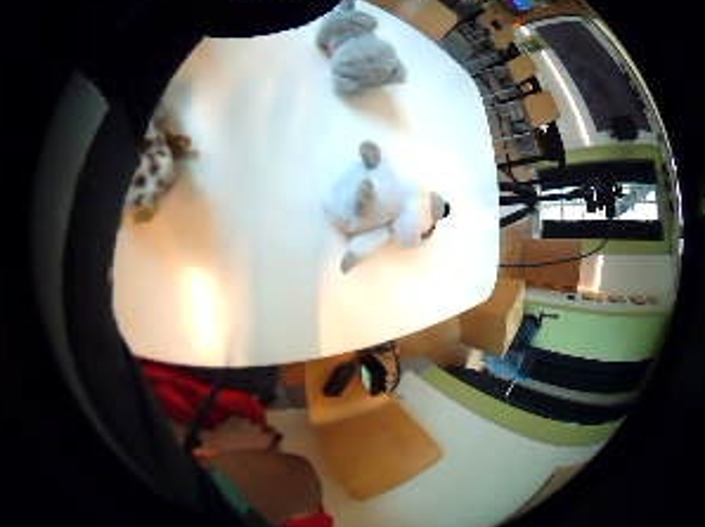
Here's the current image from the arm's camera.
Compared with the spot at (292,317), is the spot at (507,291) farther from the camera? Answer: yes
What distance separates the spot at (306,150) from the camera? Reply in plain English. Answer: Estimated at 178 mm.
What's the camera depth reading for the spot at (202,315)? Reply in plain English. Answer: Roughly 150 mm from the viewpoint.
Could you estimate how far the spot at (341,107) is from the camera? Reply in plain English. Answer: 188 mm, roughly.
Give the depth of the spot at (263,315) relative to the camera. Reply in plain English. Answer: The camera is 178 mm from the spot at (263,315).
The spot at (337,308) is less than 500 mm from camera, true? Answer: yes
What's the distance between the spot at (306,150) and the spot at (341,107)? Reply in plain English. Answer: Looks like 90 mm.
